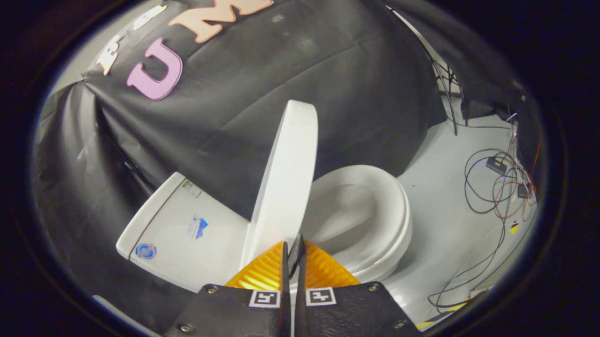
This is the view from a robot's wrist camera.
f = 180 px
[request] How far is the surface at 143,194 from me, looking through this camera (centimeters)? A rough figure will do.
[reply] Around 51 cm.
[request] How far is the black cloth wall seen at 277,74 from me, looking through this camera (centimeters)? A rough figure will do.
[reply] Around 53 cm.
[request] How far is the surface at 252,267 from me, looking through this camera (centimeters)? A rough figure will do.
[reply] Around 9 cm.
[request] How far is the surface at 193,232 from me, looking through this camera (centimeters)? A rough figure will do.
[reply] Around 34 cm.
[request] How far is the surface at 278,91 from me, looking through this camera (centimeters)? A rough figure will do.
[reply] Around 56 cm.
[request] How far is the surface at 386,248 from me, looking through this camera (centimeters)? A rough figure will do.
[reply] Around 22 cm.
